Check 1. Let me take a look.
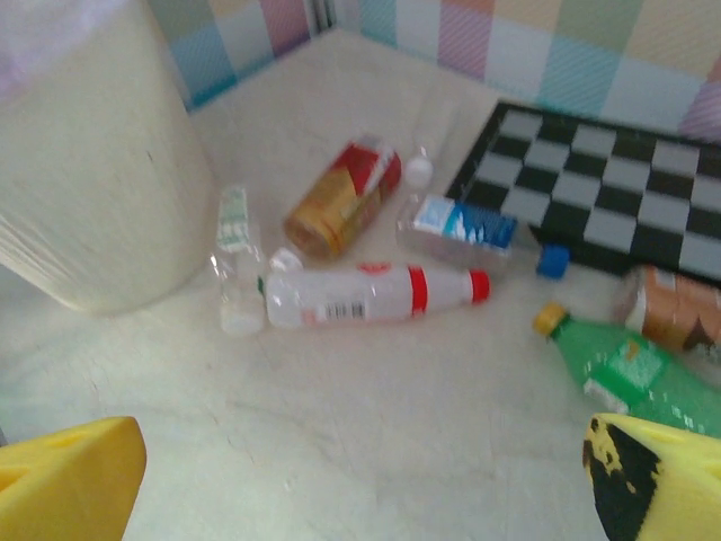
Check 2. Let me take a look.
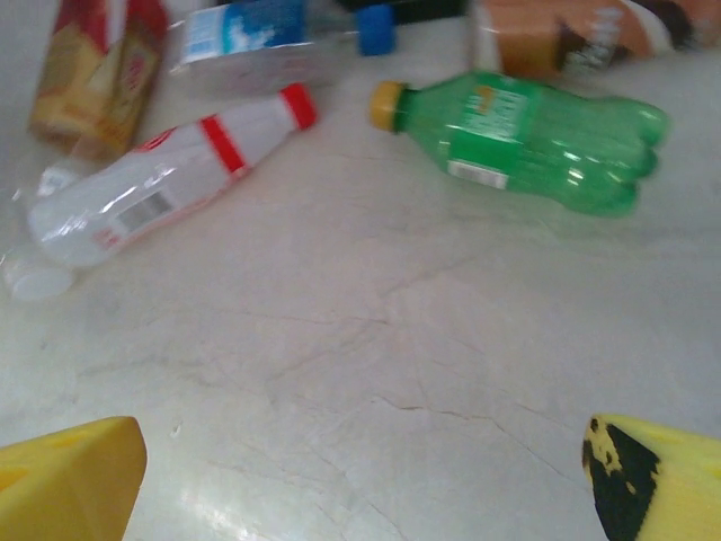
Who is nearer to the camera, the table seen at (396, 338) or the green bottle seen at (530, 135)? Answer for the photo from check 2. the green bottle
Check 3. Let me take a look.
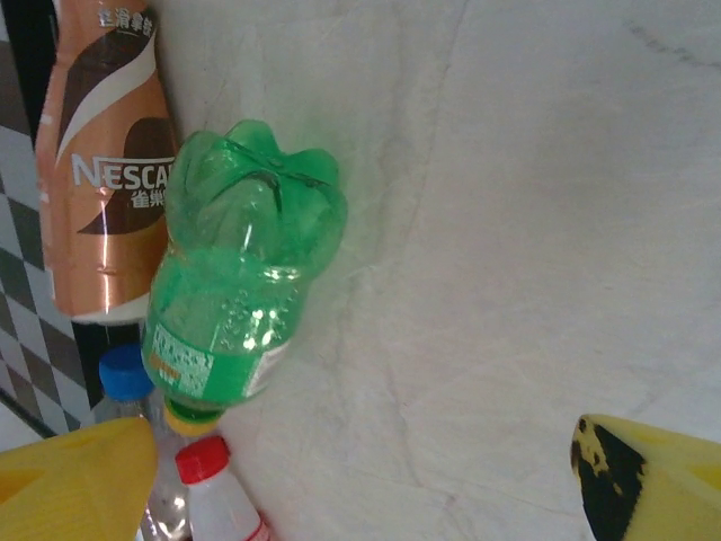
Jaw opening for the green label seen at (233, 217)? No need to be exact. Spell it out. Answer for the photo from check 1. three centimetres
